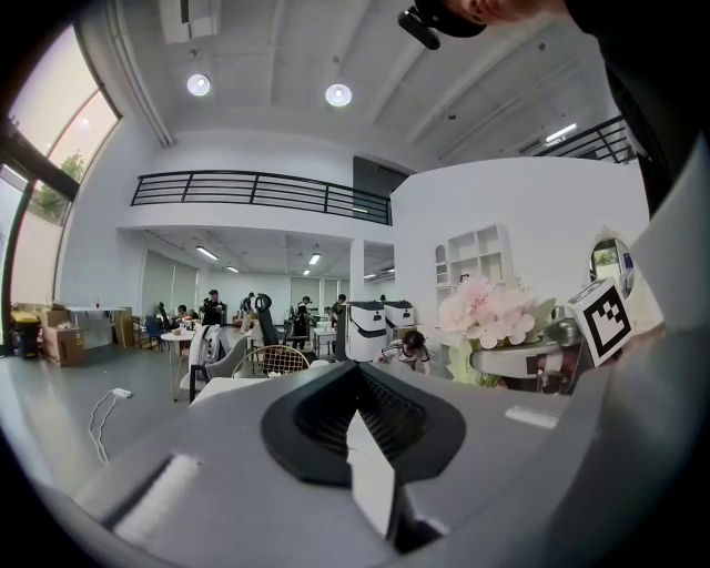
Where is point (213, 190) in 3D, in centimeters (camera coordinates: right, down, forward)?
(-295.4, -192.4, 266.9)

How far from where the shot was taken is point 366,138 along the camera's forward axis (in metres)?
3.96

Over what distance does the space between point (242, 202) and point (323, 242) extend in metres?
2.10

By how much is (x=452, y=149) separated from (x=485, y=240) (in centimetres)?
531.4

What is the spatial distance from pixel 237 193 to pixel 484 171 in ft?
14.66

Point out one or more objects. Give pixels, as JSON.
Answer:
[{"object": "flowers", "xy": [485, 312]}]

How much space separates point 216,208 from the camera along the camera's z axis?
2540 mm

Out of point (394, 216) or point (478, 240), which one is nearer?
point (478, 240)

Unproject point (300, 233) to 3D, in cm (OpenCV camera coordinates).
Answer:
(-105.5, -94.3, 316.2)

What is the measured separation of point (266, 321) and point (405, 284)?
8.808 ft

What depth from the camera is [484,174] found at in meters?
1.84

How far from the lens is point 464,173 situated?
215.9cm

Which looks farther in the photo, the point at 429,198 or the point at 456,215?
the point at 429,198

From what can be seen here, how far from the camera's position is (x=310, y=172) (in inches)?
138.71

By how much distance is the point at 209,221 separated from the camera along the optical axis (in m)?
2.48

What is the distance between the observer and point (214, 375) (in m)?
0.87

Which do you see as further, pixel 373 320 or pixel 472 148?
pixel 472 148

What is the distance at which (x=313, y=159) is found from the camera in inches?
140.75
